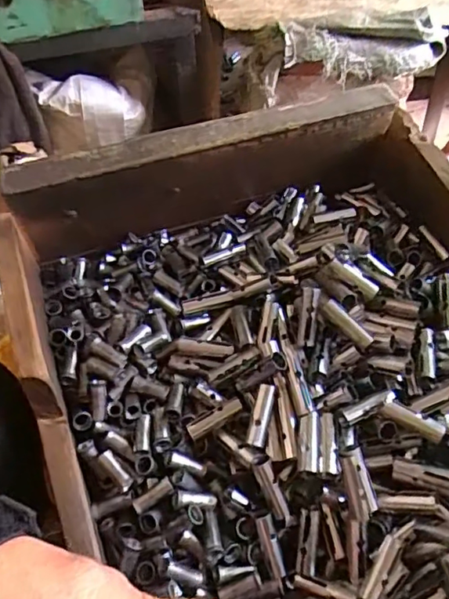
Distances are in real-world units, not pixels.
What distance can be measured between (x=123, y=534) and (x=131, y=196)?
22.9 cm

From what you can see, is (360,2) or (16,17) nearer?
(16,17)

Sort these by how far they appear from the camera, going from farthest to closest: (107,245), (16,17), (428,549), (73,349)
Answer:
(16,17) → (107,245) → (73,349) → (428,549)

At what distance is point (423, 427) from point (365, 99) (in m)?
0.25

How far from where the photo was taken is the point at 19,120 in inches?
34.27

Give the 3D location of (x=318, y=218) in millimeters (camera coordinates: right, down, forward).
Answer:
(76, -66, 430)

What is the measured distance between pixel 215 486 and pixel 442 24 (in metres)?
0.91

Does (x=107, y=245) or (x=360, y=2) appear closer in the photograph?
(x=107, y=245)

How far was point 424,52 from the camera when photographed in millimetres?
866

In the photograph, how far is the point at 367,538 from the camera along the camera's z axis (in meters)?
0.31

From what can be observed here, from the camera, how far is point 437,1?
0.89 m

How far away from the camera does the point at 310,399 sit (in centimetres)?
32.9

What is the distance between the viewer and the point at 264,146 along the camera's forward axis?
1.342 feet

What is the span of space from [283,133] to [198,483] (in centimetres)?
25.7

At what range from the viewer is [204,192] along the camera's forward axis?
0.43 metres

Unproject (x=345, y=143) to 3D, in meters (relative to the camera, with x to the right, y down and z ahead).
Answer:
(0.100, -0.129, 0.434)

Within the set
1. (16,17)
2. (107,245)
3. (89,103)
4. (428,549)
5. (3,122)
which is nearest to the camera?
(428,549)

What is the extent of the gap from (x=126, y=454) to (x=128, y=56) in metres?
0.87

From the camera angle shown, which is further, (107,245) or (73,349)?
(107,245)

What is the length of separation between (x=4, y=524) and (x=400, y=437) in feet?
0.72

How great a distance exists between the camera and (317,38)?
84.8 cm

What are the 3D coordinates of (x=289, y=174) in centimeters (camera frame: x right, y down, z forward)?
(5.5, -10.6, 44.9)

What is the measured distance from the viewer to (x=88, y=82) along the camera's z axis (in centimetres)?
93.7
